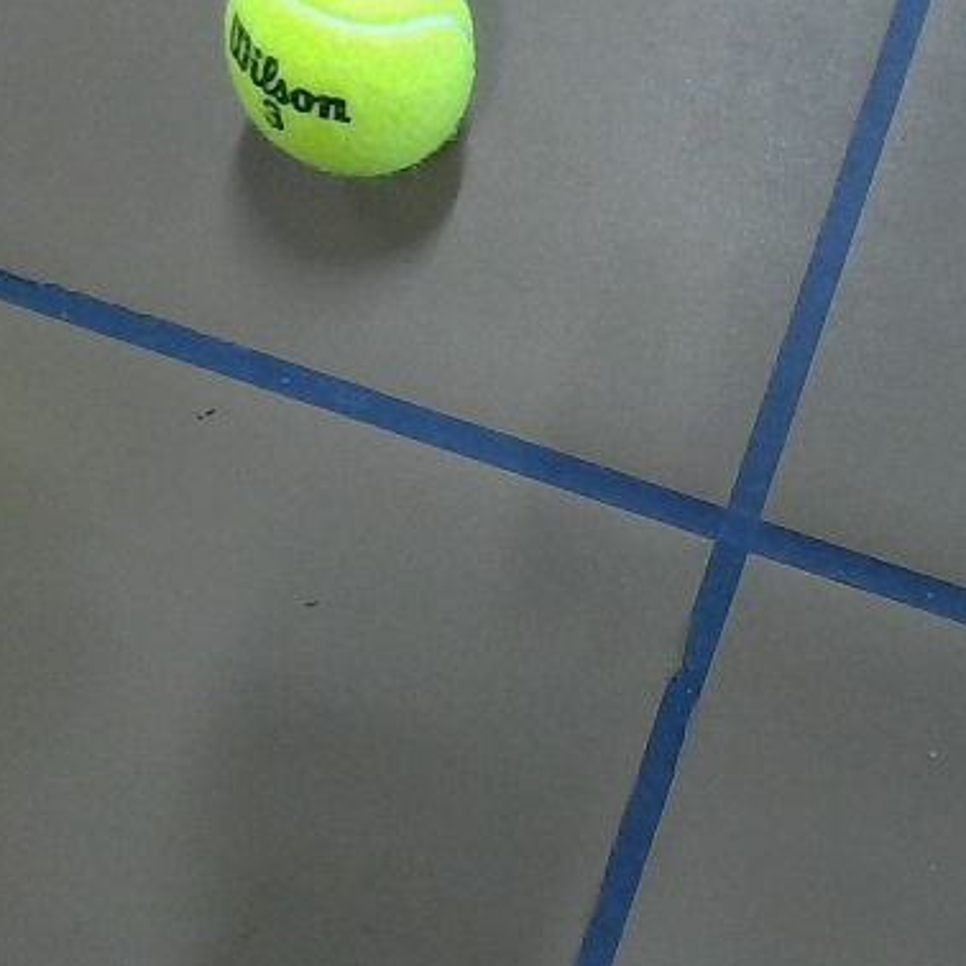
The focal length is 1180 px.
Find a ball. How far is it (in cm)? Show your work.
Position in the image: (348, 21)
Edge pixels: (226, 44), (474, 44)
Apparent size = 474 - 226 = 248 px
Physical size: about 6.5 cm
Distance from the camera = focal length * physical size / apparent size = 1180 * 6.5 / 248 = 30.9 cm
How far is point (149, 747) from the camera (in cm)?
33.6
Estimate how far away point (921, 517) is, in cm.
34.7
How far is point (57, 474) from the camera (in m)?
0.35
